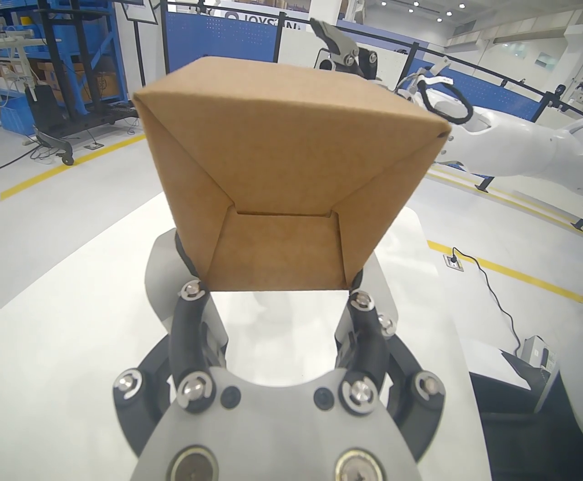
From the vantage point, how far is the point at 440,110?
0.26 metres

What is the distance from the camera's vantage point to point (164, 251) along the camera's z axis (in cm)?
9.7

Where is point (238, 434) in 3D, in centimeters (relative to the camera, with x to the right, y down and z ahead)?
(-1.0, 4.7, 5.2)

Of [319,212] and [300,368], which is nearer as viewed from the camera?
[319,212]

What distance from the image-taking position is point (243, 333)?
0.27 metres

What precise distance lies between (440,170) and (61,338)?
359.3 cm

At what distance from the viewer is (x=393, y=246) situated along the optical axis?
1.563 feet

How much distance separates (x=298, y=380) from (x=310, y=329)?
0.07 metres

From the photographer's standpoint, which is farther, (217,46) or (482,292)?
(217,46)

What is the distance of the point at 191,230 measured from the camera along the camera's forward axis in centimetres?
8.5

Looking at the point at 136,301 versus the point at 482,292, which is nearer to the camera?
the point at 136,301

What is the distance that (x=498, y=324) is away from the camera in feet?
3.77

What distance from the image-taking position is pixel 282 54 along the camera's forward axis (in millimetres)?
2369

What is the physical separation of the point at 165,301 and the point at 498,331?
5.561 ft

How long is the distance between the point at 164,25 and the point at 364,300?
12.995 ft

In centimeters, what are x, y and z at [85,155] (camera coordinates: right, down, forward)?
(-154.4, -71.0, 164.8)

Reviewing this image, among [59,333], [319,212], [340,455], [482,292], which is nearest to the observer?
[340,455]

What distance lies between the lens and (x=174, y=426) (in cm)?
5.2

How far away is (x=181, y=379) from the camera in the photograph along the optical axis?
0.207ft

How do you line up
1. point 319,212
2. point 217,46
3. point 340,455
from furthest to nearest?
point 217,46
point 319,212
point 340,455

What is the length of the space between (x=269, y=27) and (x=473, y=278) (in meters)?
3.07

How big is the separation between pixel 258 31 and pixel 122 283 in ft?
10.31

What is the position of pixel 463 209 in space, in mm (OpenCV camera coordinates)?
(1880, -356, 2126)
